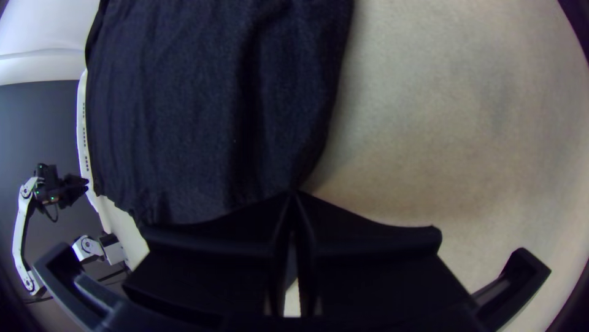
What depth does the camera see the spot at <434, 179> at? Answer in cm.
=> 8.2
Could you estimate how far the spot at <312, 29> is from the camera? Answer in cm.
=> 9.1
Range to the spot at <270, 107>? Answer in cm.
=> 10.9
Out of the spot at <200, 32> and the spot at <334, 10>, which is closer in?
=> spot at <334, 10>
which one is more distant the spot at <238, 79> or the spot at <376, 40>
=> spot at <238, 79>
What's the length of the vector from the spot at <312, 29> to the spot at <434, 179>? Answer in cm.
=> 9.2
